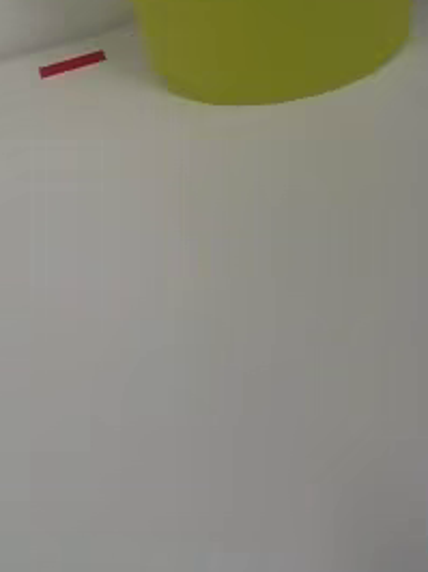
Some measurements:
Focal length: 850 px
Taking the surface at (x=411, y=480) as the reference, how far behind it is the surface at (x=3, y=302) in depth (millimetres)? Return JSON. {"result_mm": 108}
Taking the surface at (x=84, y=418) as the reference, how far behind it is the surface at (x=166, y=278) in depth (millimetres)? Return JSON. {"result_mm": 57}
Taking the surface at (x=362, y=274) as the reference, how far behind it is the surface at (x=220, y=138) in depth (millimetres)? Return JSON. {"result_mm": 107}
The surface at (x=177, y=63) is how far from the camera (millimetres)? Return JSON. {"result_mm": 483}
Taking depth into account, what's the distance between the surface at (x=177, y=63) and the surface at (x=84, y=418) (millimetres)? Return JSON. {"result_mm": 249}
